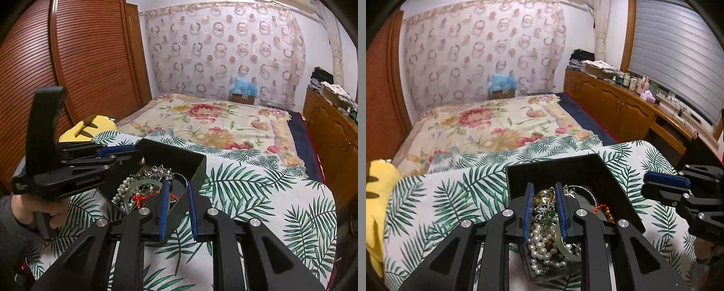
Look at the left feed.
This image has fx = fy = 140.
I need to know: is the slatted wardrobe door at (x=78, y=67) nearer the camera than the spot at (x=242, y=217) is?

No

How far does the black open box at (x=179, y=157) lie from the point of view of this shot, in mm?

221 millimetres

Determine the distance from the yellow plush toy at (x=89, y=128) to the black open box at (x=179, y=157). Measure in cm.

64.2 centimetres

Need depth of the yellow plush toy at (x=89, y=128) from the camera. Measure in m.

0.627 metres

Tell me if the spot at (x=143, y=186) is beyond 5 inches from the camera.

Yes

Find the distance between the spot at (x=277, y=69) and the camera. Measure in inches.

48.1 inches

